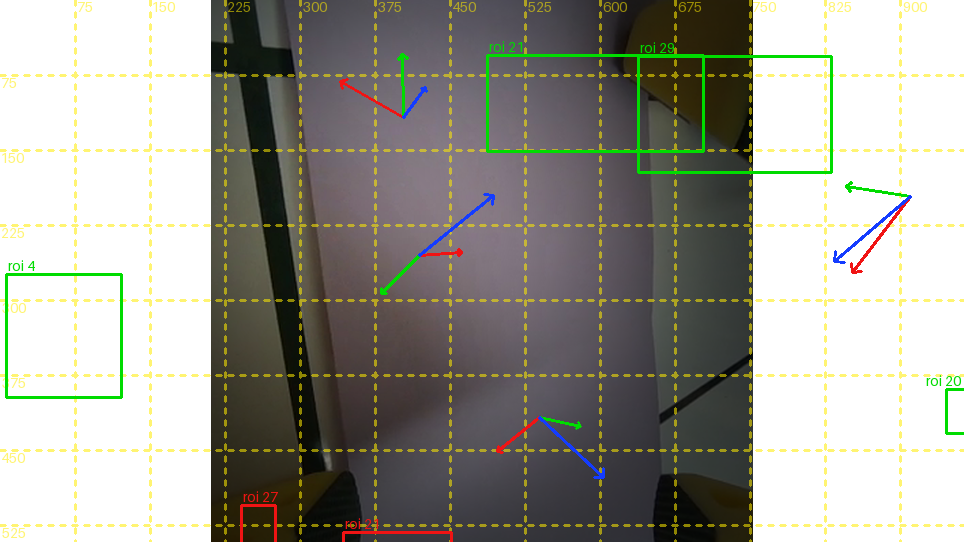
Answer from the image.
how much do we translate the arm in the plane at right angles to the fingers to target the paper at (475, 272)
0.6cm to the left, 2.8cm up
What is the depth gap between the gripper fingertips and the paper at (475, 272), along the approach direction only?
3.4cm
